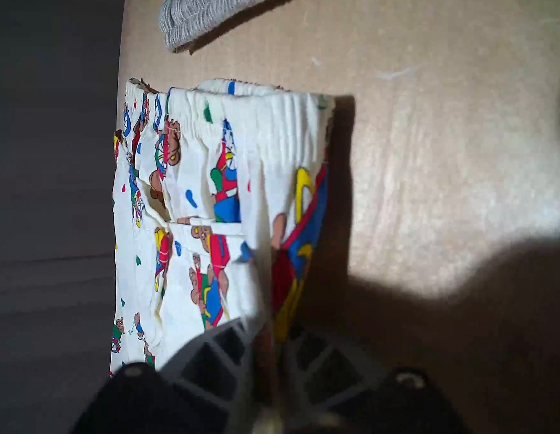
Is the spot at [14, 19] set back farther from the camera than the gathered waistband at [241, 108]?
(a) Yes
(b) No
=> (a)
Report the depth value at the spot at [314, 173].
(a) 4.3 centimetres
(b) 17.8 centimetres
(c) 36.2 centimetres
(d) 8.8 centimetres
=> (d)
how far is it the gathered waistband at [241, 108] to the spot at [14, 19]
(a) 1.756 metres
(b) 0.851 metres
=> (b)
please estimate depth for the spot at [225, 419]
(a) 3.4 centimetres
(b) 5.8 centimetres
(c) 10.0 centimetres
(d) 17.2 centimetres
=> (b)
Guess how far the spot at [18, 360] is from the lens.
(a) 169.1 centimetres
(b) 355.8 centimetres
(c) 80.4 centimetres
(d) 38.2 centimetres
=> (c)
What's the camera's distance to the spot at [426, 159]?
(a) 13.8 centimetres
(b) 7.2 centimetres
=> (b)
